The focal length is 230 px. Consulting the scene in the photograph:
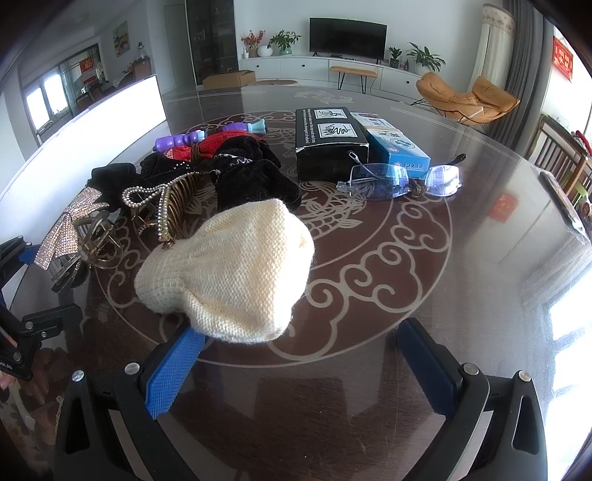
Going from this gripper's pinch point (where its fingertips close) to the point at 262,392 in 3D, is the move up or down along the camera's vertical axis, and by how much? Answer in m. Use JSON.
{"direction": "down", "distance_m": 0.032}

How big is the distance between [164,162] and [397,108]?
1.392ft

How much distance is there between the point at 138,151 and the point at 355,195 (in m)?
0.340

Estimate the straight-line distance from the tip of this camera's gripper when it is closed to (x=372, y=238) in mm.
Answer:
74

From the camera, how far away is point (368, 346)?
112 millimetres

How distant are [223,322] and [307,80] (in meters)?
2.948

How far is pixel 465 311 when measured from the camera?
0.119m

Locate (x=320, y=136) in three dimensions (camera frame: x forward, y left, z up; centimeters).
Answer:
(17.3, -1.8, 9.7)

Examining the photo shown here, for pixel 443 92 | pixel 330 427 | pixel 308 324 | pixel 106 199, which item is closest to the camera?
pixel 330 427

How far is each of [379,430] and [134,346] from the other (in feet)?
0.482

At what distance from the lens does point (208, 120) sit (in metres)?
0.313

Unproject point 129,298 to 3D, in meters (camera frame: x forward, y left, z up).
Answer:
(0.126, 0.119, -0.031)

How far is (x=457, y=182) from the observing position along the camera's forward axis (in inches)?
7.07

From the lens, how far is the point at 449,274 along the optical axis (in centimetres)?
13.6

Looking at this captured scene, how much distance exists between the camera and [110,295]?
126mm

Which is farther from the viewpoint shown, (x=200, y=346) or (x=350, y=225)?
(x=350, y=225)

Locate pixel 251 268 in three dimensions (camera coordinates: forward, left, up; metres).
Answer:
(0.089, 0.019, -0.006)

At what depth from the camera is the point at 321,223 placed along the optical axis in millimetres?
163

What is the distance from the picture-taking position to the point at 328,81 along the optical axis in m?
2.087

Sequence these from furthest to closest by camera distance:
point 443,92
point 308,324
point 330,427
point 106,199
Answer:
point 443,92
point 106,199
point 308,324
point 330,427

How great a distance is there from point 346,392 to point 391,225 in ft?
0.398

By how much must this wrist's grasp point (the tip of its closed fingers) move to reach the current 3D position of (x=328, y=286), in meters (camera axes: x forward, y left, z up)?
(0.004, -0.016, 0.017)

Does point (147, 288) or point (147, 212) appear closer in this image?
point (147, 288)

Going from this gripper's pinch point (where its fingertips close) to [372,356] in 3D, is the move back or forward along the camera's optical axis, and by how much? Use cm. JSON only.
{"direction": "back", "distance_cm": 2.1}

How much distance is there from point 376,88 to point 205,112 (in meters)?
2.494

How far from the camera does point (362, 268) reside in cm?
14.1
